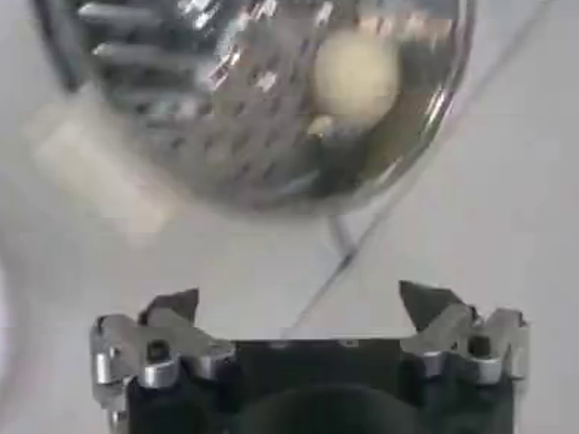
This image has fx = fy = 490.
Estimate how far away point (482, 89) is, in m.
0.691
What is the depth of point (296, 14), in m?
0.362
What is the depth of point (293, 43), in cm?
36.3
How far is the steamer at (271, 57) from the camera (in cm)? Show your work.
Real size ~ 28.0 cm
Endpoints: (51, 57), (467, 57)
Size in the image = 467 - 51 = 416 px
Distance from the camera = focal length * real size / size in the image = 490 * 28.0 / 416 = 33.0 cm
